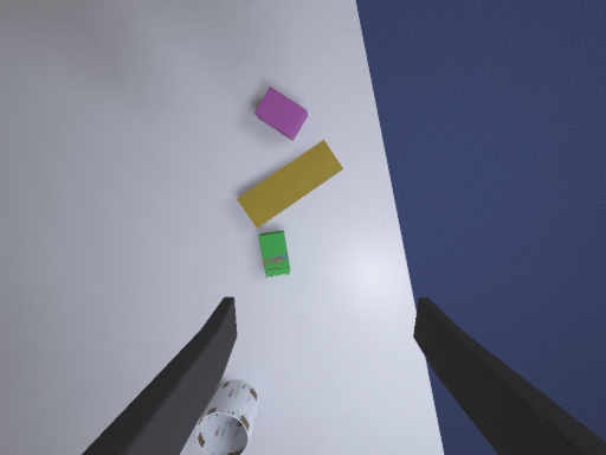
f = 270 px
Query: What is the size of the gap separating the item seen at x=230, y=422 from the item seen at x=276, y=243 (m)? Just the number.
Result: 0.17
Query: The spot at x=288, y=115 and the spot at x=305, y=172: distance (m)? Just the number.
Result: 0.07
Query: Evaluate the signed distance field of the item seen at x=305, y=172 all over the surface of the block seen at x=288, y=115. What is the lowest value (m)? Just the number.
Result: 0.02
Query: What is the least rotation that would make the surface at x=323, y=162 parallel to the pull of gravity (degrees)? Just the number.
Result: 81
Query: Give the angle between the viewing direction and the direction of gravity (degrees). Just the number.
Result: 8
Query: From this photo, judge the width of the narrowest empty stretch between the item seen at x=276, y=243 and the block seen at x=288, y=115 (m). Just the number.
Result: 0.12
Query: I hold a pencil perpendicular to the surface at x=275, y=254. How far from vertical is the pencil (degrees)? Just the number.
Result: 0
